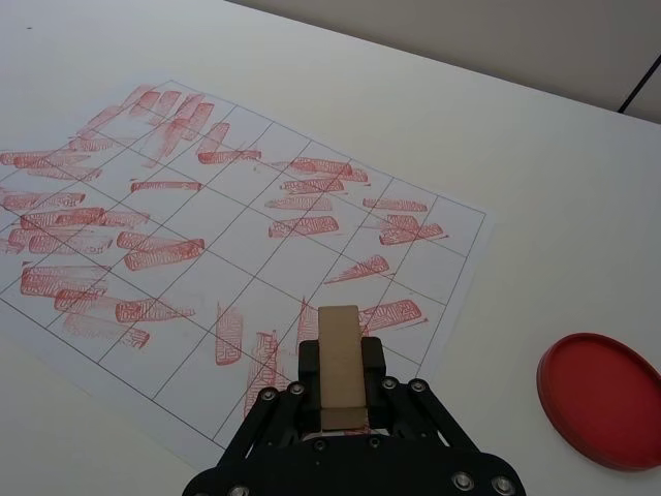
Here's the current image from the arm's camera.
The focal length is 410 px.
- distance from camera to the surface at 619,272, in meters? Answer in JSON.
- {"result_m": 0.256}
- how far between the stamp at 340,346 and the surface at 69,47
Report lengths in meters. Answer in JSON.
- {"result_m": 0.348}
- Give the depth of the stamp at 340,346 relative to the camera. Report lengths in meters. Answer in JSON.
- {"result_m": 0.165}
